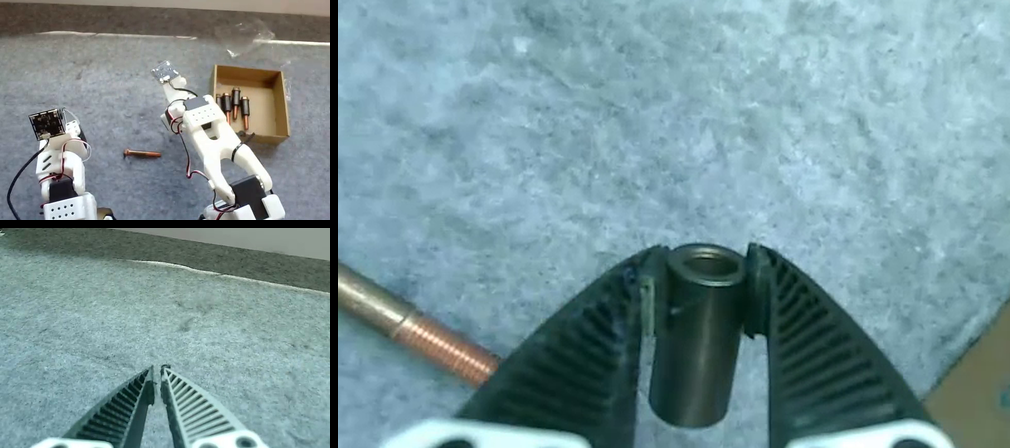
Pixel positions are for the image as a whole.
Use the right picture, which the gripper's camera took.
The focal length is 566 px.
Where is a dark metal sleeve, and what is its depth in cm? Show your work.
Location: (698, 339)
Edge pixels: (689, 427), (709, 246)
Apparent size = √((709 - 689)² + (427 - 246)²) = 182 px
Actual size ≈ 3.7 cm
Depth = focal length · actual size / apparent size = 566 · 3.7 / 182 = 11.5 cm
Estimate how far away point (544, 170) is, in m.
0.147
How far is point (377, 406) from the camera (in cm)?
15.4
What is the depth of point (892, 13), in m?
0.148
